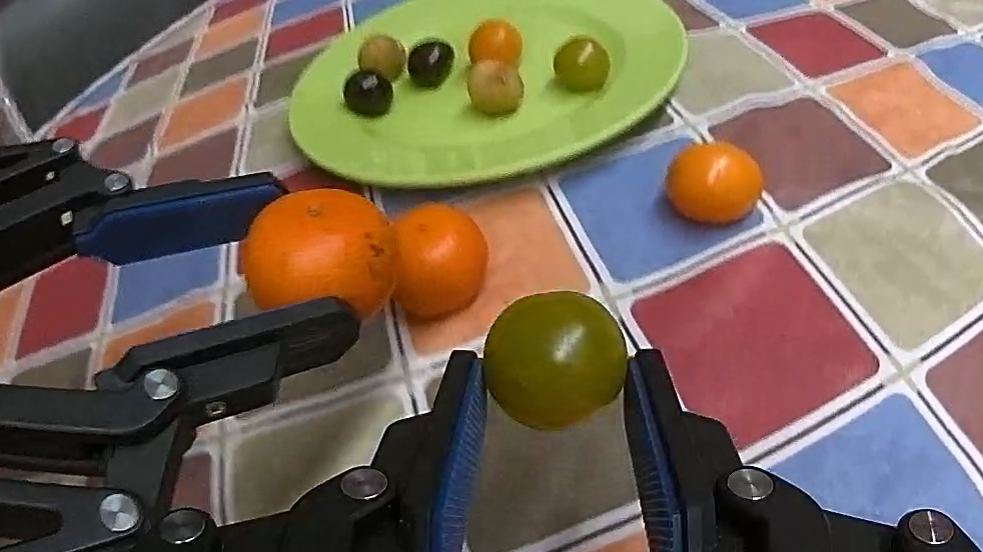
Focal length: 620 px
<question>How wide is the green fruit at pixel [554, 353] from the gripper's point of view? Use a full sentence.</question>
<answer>Width-wise, the green fruit at pixel [554, 353] comes in at 2.7 centimeters.</answer>
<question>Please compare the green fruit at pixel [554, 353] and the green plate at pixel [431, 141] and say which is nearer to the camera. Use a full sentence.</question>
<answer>Between the green fruit at pixel [554, 353] and the green plate at pixel [431, 141], the one that comes first in depth is the green fruit.</answer>
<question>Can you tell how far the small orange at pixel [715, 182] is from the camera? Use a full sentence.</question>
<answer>The small orange at pixel [715, 182] appears at a camera distance of 22.5 centimeters.</answer>
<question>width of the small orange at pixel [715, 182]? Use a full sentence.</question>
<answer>From the image, the width of the small orange at pixel [715, 182] is estimated at 3.8 centimeters.</answer>
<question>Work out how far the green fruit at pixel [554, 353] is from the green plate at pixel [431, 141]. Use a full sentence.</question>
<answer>The green fruit at pixel [554, 353] and the green plate at pixel [431, 141] are 20.5 centimeters apart.</answer>
